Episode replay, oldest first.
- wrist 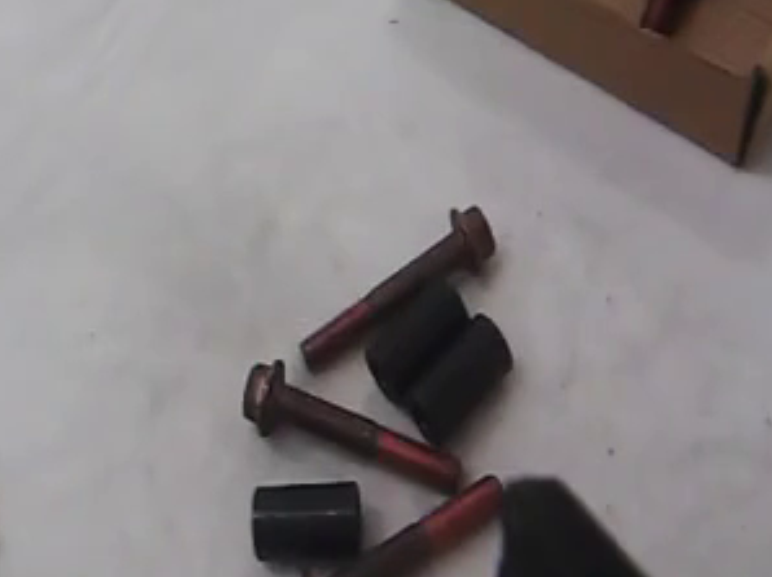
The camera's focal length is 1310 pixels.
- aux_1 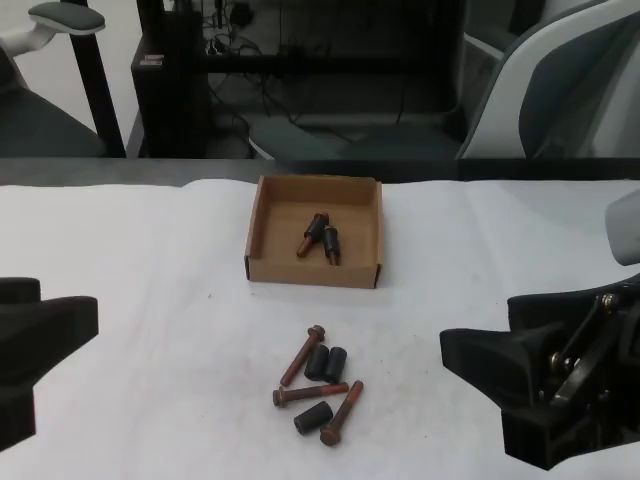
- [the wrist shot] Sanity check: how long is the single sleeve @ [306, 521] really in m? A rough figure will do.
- 0.03 m
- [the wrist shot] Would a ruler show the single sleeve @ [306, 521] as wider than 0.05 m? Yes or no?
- no
